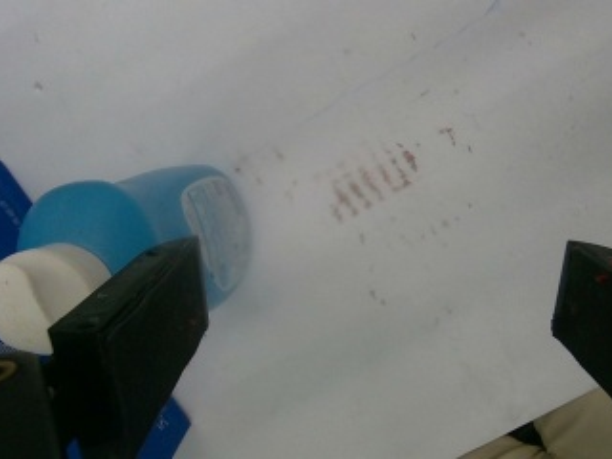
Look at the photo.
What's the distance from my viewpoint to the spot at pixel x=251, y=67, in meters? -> approx. 0.294 meters
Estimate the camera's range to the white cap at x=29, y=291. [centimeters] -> approx. 11.7 centimeters
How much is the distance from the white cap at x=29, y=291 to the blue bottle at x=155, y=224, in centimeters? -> approx. 5.0 centimeters
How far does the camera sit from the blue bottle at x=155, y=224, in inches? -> approx. 6.3 inches
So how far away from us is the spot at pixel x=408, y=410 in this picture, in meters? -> approx. 0.333 meters
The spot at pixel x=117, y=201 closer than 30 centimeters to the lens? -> yes
